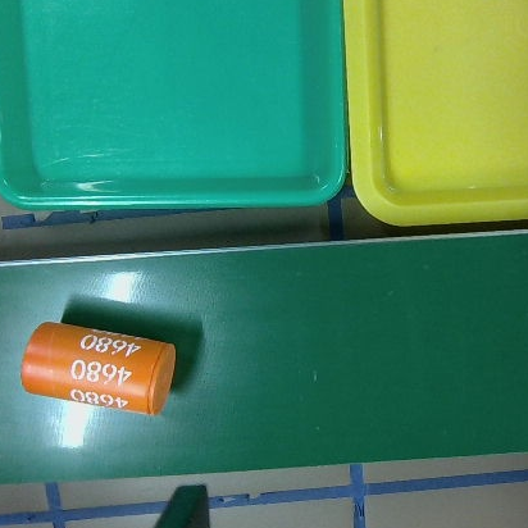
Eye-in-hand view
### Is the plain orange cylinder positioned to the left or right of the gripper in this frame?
left

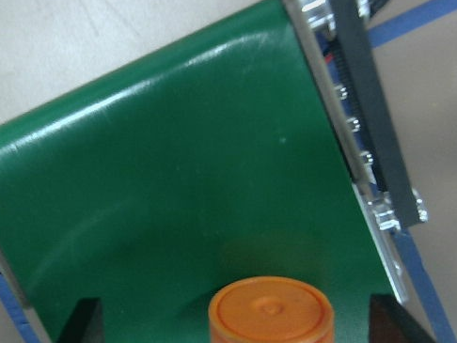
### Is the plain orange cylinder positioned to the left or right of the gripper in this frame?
right

